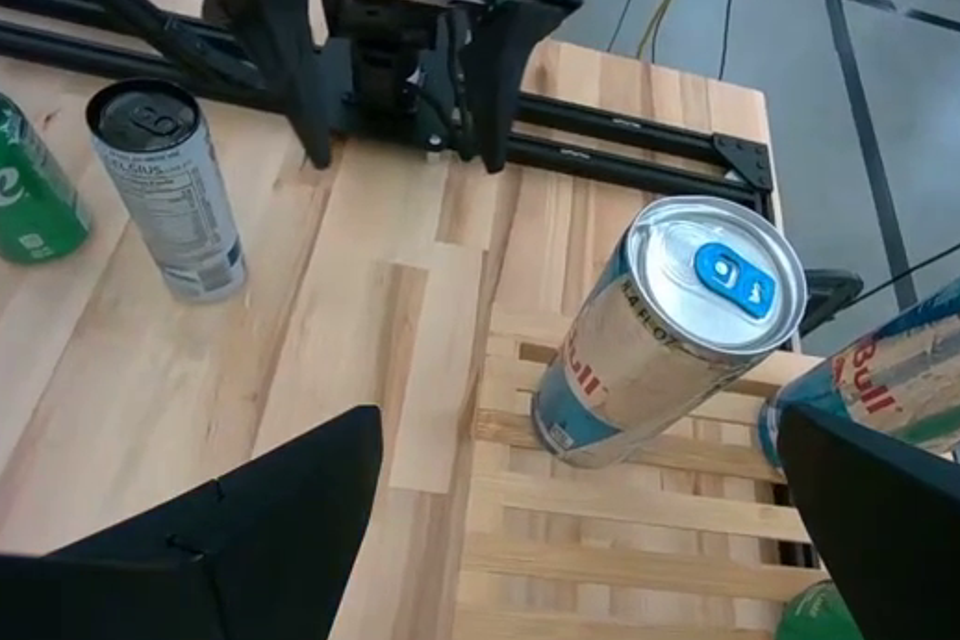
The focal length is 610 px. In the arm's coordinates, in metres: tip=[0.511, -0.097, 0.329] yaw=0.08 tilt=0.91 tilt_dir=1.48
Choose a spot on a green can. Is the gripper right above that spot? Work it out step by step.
Green can: pixel (10, 195)
Spot straight below the gripper: (472, 565)
Gap right in the picture ~ -0.284 m
Gap up in the picture ~ 0.213 m
Picture right, in the arm's axes = (cos(yaw), sin(yaw)) = (cos(0.08), sin(0.08)) = (0.997, 0.080)
Picture up, in the arm's axes = (-sin(yaw), cos(yaw)) = (-0.080, 0.997)
Move = gap right * picture right + gap up * picture up = -0.284 * (0.997, 0.080) + 0.213 * (-0.080, 0.997) = (-0.300, 0.190) m
Target = tip + move = (0.511, -0.097) + (-0.300, 0.190) = (0.211, 0.093) m
Length of the move = sqrt((-0.300)**2 + 0.190**2) = 0.355 m
Lined up (within 0.02 m)? 0.355 >= 0.02, so no
